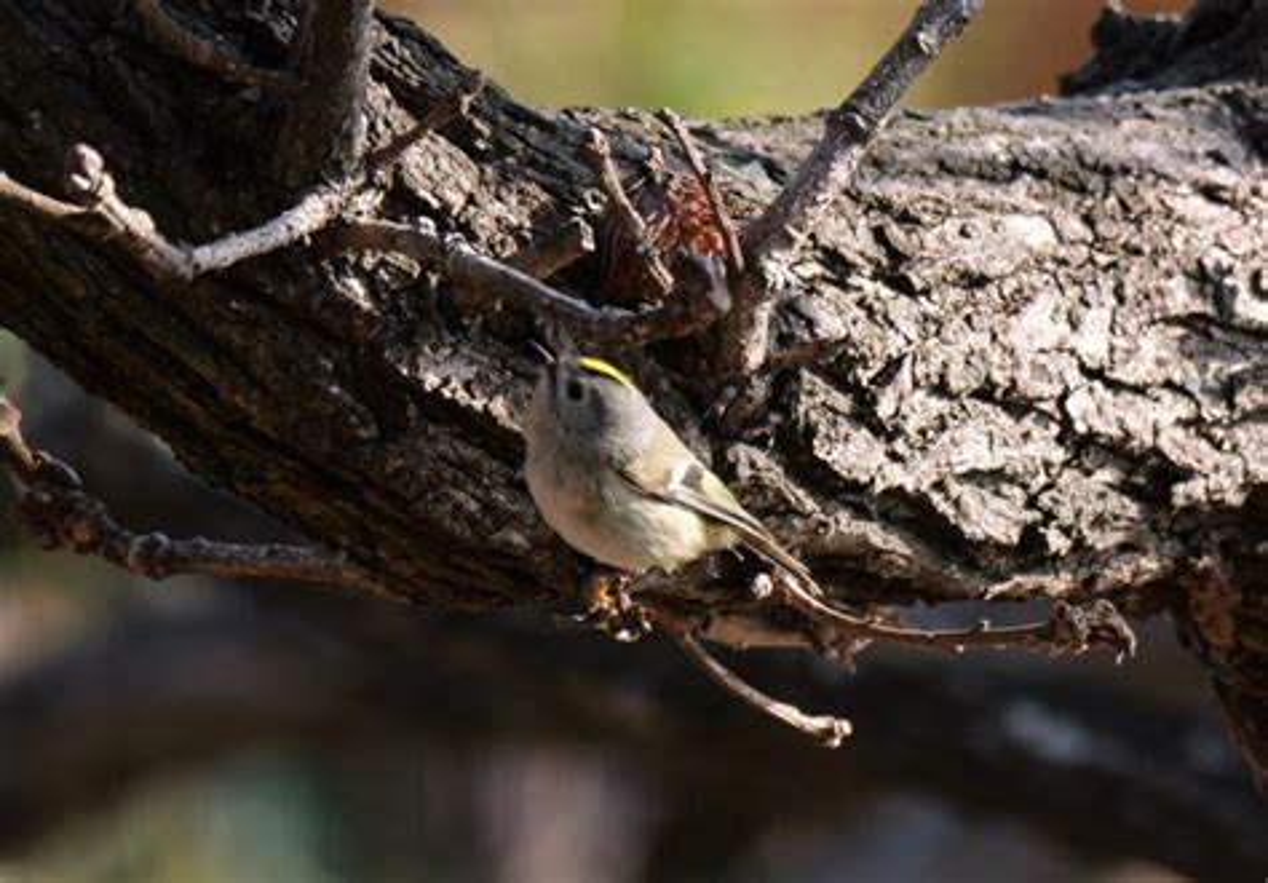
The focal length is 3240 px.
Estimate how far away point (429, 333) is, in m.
0.801
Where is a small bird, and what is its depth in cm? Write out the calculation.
Pixel: (629, 477)
Endpoints: (531, 402), (814, 590)
Size in pixels = sqrt((814 - 531)**2 + (590 - 402)**2) = 340 px
True size ~ 8.7 cm
Distance = focal length * true size / size in pixels = 3240 * 8.7 / 340 = 82.9 cm
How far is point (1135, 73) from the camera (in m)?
1.091
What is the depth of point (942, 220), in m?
0.893
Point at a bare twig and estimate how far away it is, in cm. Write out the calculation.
Pixel: (544, 295)
Endpoints: (335, 234), (707, 325)
Size in pixels = sqrt((707 - 335)**2 + (325 - 234)**2) = 383 px
True size ~ 8.5 cm
Distance = focal length * true size / size in pixels = 3240 * 8.5 / 383 = 71.9 cm
